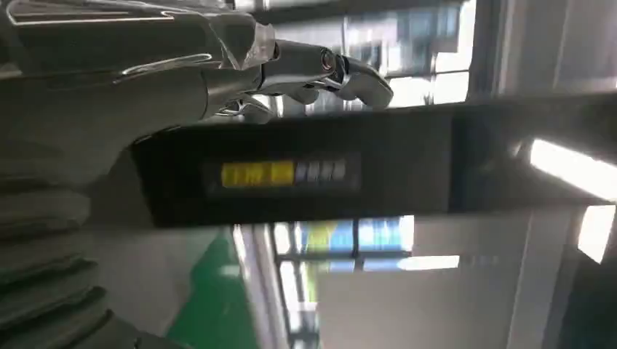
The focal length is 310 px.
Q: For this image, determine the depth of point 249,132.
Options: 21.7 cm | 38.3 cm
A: 38.3 cm
